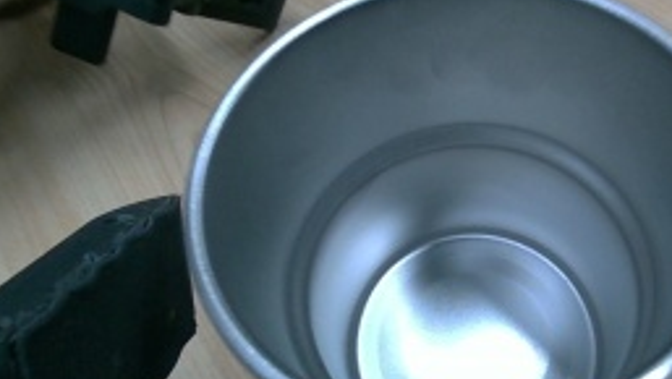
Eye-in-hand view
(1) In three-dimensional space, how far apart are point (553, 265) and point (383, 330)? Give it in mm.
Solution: Approximately 47mm.
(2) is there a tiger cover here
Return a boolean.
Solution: false
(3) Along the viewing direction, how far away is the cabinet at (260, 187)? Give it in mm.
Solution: I don't see any cabinet in this image.
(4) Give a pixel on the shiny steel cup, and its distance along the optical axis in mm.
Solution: (469, 257), 150mm
